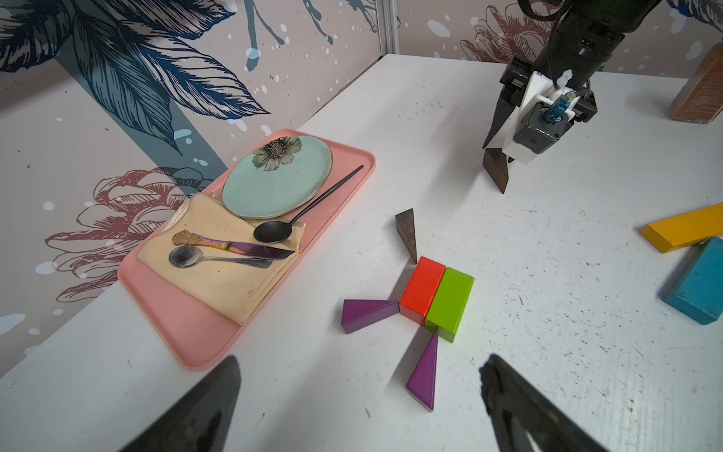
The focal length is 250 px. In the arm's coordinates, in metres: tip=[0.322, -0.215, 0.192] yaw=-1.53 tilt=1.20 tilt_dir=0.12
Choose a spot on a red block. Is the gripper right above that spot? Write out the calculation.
Red block: pixel (418, 297)
Where the gripper would land: (401, 421)
Error right in the picture ≈ 0.031 m
Error up in the picture ≈ 0.094 m
Picture right, in the arm's axes = (cos(yaw), sin(yaw)) = (cos(-1.53), sin(-1.53)) = (0.041, -0.999)
Picture up, in the arm's axes = (-sin(yaw), cos(yaw)) = (0.999, 0.041)
Move = error right × picture right + error up × picture up = 0.031 × (0.041, -0.999) + 0.094 × (0.999, 0.041) = (0.095, -0.027) m
Target = tip + move = (0.322, -0.215) + (0.095, -0.027) = (0.417, -0.242) m
Length of the move = √(0.095² + (-0.027)²) = 0.099 m
Lined up (within 0.02 m)? 0.099 ≥ 0.02, so no
